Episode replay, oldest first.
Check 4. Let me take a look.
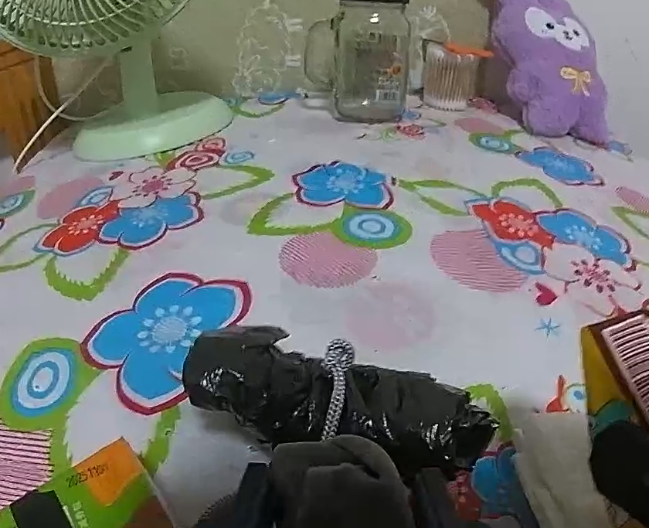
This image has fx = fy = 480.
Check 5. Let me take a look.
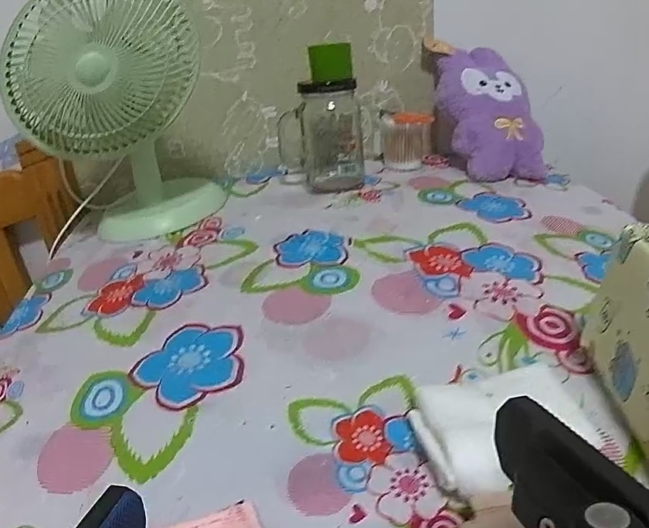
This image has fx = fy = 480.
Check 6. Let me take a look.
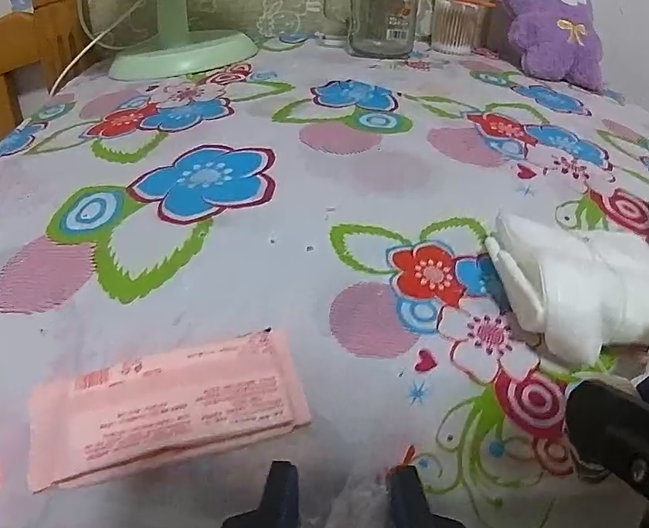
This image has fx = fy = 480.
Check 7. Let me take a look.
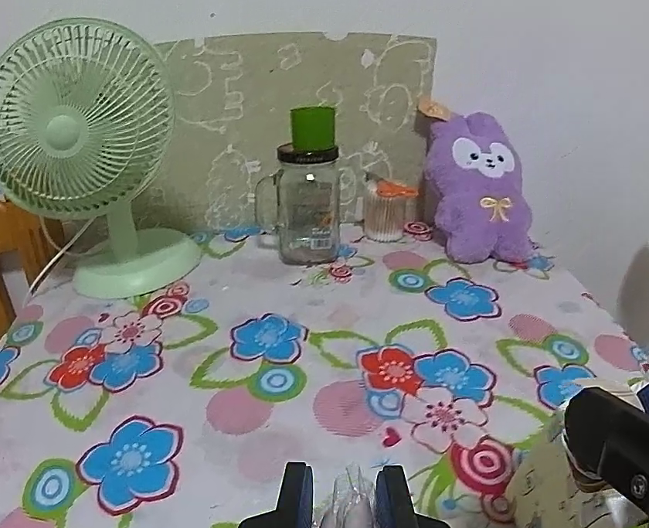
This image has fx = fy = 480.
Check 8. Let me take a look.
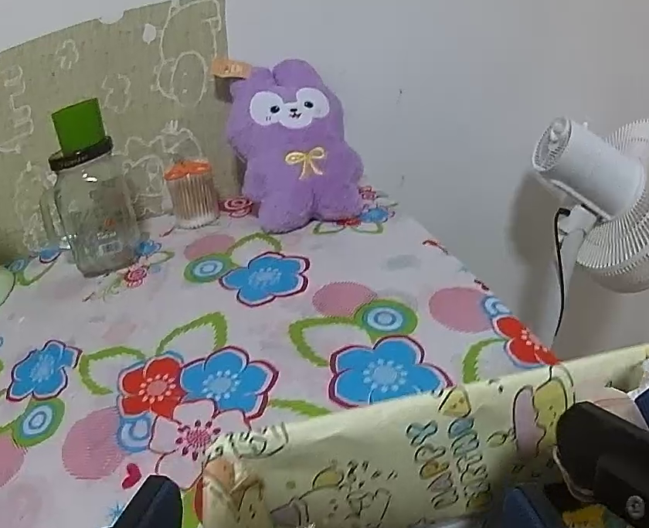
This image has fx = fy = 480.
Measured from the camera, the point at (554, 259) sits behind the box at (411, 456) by 0.718 metres.
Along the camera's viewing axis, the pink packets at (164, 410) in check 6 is 0.132 metres out.
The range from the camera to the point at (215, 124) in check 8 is 0.599 metres.
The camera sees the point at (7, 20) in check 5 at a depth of 0.530 metres.
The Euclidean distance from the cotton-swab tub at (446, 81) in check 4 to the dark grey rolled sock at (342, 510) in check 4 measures 0.531 metres.
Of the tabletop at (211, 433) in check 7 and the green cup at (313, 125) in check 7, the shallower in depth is the tabletop.
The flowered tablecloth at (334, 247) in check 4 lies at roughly 0.275 metres from the camera.
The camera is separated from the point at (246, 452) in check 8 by 0.149 metres.
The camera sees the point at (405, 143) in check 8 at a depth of 0.687 metres.
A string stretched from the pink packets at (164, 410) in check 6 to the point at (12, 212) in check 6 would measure 0.201 metres.
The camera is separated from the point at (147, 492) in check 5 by 0.221 metres.
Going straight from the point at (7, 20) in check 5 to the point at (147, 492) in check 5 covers 0.703 metres.
